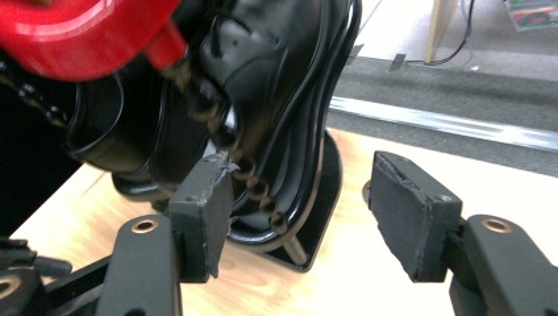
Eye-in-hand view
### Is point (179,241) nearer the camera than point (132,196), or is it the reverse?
point (179,241)

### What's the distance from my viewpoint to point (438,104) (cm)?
126.2 cm

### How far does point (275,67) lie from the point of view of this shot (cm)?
23.5 cm

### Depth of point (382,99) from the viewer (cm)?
136.7 cm

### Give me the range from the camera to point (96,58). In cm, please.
10.5 cm

